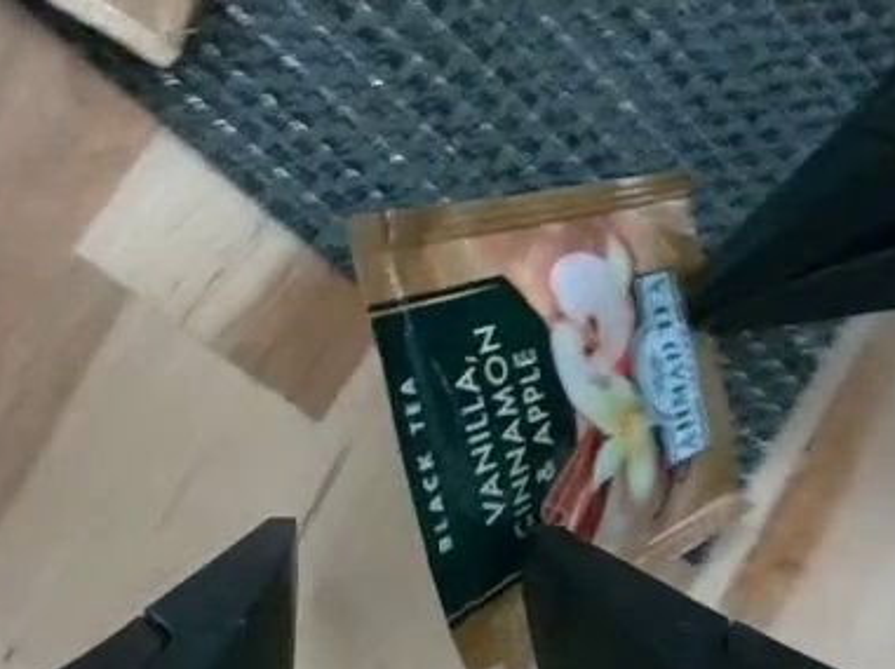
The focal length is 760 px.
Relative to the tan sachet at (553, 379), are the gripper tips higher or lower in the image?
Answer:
lower
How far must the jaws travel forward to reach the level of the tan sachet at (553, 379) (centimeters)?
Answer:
1.9 cm
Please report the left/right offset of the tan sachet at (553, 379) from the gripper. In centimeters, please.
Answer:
right 2.0 cm
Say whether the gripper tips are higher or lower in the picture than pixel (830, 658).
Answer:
higher
